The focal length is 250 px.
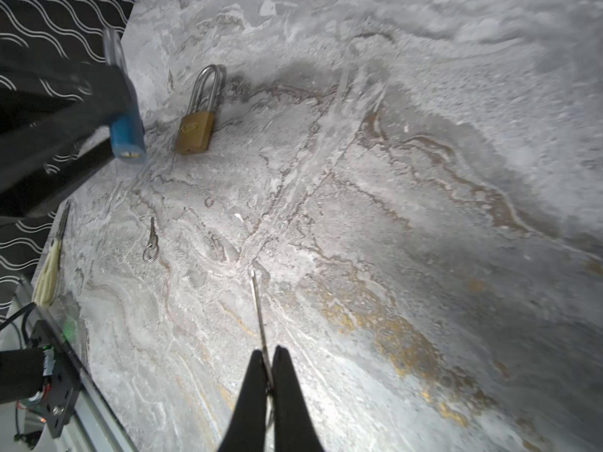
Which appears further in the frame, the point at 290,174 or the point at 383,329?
the point at 290,174

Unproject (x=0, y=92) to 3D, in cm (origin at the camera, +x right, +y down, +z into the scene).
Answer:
(-16.0, -6.7, 11.3)

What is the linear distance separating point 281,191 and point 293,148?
39mm

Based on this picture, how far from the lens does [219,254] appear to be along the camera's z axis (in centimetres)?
24.9

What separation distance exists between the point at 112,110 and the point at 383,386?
0.671ft

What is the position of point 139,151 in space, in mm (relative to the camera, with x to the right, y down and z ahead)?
(-81, -35, 116)

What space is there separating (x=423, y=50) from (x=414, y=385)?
217mm

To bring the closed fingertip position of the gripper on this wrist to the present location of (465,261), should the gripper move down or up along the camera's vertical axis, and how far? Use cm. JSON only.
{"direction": "up", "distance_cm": 2.9}

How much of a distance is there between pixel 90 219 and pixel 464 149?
528 millimetres

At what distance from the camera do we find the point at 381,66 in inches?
8.44

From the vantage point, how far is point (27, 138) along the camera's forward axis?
84 millimetres

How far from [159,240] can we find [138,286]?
0.201ft

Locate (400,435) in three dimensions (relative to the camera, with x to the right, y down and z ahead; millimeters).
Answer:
(55, 113, 157)

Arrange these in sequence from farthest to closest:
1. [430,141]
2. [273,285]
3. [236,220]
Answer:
[236,220], [273,285], [430,141]

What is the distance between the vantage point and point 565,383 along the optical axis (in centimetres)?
13.6

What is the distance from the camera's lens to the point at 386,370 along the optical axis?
167mm

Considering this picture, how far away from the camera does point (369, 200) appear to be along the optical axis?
195mm

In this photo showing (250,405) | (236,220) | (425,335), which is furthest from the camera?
(236,220)

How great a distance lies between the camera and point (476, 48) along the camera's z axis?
18.6 cm

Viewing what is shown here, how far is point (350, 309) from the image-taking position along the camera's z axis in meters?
0.184

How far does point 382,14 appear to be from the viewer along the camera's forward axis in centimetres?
22.5

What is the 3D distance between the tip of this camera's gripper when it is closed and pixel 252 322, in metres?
0.128

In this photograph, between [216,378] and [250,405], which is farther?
[216,378]

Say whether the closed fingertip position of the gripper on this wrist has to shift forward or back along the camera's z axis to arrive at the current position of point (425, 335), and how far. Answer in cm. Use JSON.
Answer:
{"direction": "forward", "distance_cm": 6.8}

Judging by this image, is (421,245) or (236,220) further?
(236,220)

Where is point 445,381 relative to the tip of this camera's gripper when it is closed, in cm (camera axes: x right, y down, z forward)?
(9.2, 3.3, 5.9)

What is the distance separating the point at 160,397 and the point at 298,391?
9.79 inches
